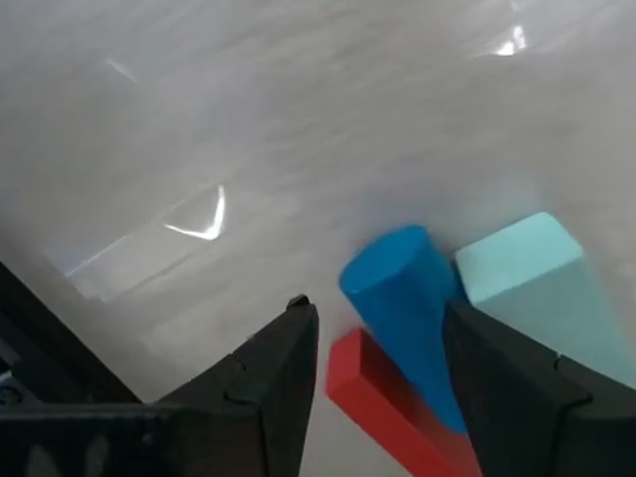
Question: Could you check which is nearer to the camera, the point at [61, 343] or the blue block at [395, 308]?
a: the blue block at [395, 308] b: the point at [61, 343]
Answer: a: the blue block at [395, 308]

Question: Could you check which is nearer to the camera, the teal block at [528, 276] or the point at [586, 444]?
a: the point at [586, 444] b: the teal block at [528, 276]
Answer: a: the point at [586, 444]

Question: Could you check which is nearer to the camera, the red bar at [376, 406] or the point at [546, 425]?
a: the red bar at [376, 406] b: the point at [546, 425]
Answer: b: the point at [546, 425]

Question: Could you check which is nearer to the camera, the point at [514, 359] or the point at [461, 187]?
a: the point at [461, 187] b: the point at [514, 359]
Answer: b: the point at [514, 359]

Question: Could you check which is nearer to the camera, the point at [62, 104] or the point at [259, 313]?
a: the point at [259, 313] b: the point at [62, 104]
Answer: b: the point at [62, 104]

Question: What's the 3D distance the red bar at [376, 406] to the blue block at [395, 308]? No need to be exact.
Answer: 3 centimetres

